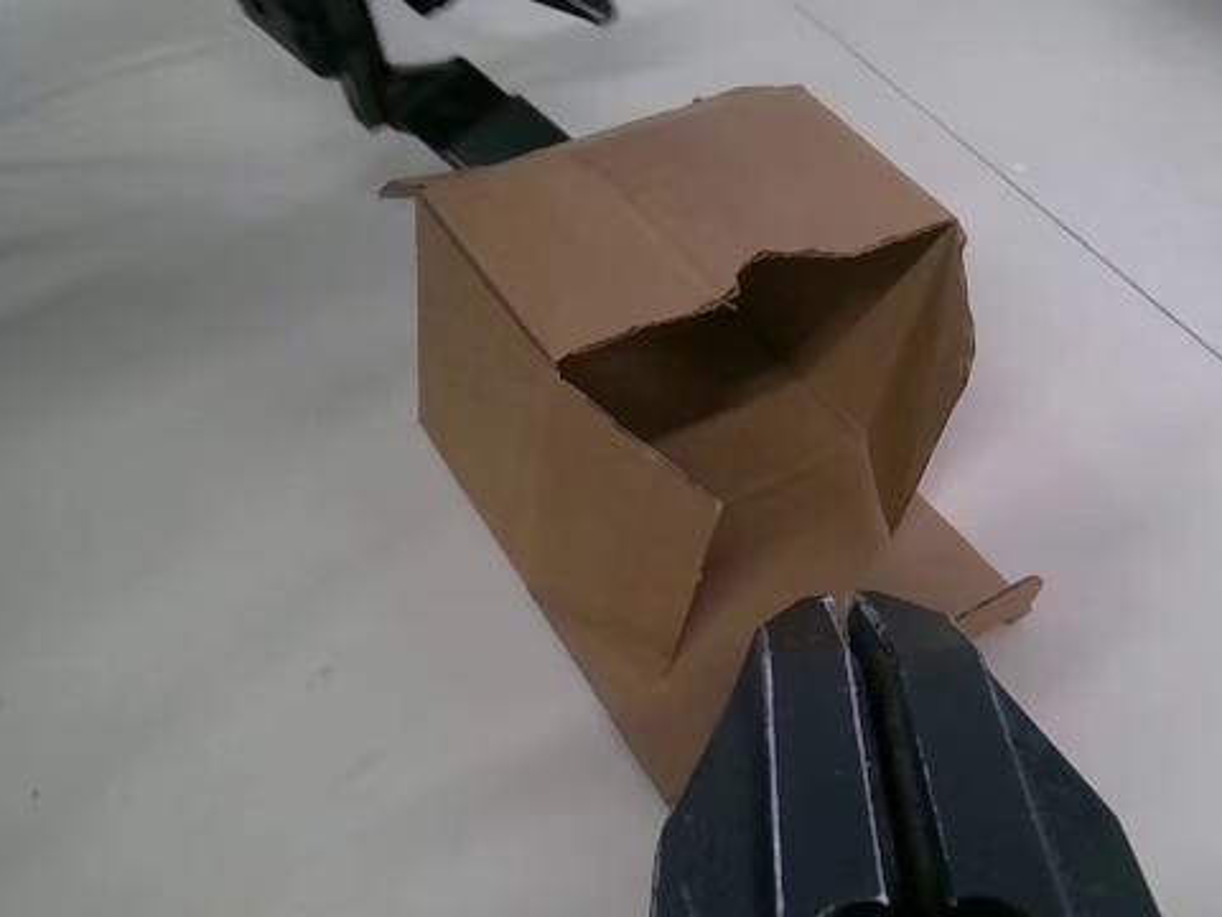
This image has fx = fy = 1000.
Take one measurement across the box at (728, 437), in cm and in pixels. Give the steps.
True size ≈ 12.5 cm
Edges: (477, 507), (965, 373)
Size in pixels = √((965 − 477)² + (507 − 373)²) = 506 px
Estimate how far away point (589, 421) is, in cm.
19.8
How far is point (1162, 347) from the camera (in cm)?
32.8
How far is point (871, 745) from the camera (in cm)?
7.1
